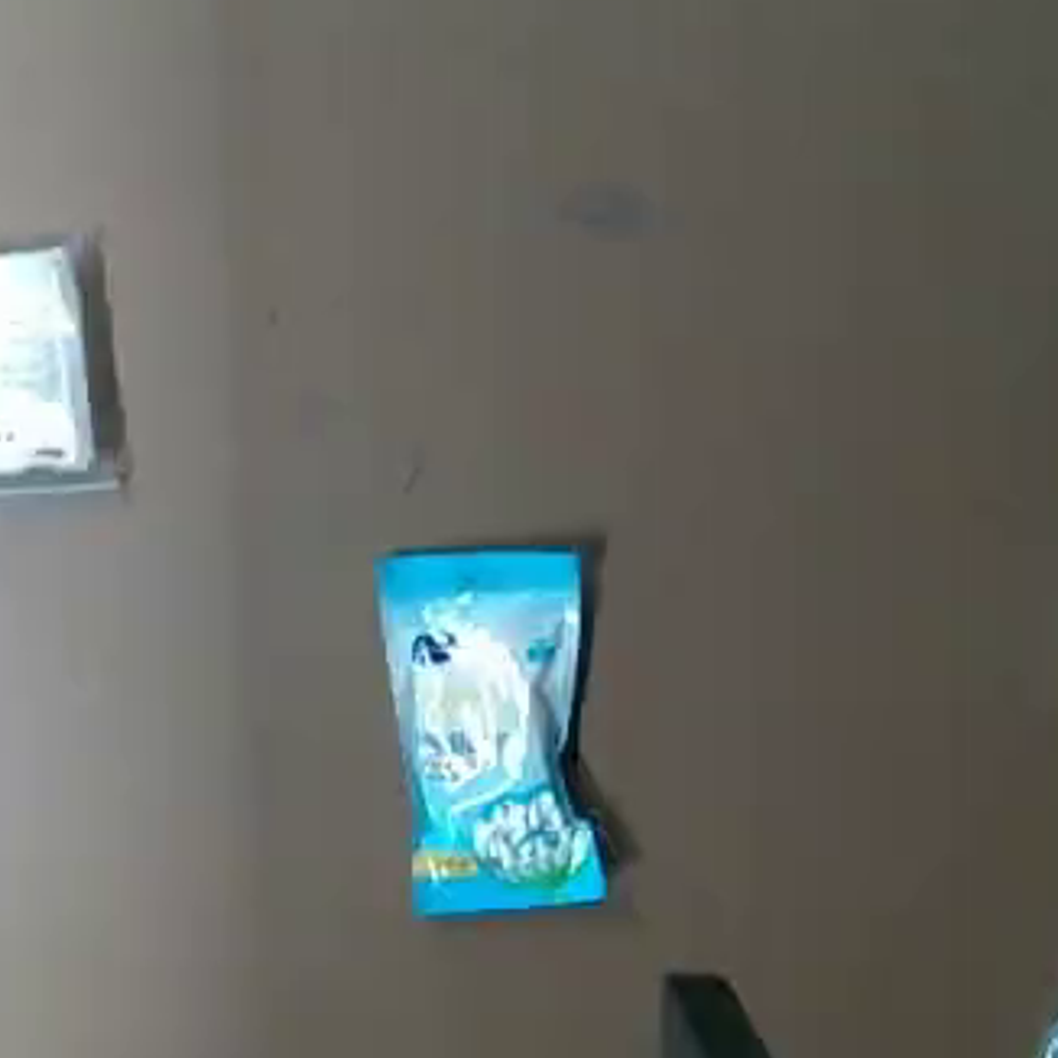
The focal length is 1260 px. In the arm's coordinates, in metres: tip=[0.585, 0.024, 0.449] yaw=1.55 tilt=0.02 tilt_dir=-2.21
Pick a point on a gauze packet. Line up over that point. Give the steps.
Gauze packet: pixel (478, 624)
Where the gripper would land: (378, 569)
Gap right in the picture ≈ 0.047 m
Gap up in the picture ≈ -0.026 m
Picture right, in the arm's axes = (cos(yaw), sin(yaw)) = (cos(1.55), sin(1.55)) = (0.021, 1.000)
Picture up, in the arm's axes = (-sin(yaw), cos(yaw)) = (-1.000, 0.021)
Move = gap right × picture right + gap up × picture up = 0.047 × (0.021, 1.000) + (-0.026) × (-1.000, 0.021) = (0.027, 0.046) m
Target = tip + move = (0.585, 0.024) + (0.027, 0.046) = (0.612, 0.070) m
Length of the move = √(0.027² + 0.046²) = 0.053 m
Lined up before the move (within 0.02 m)? 0.053 ≥ 0.02, so no
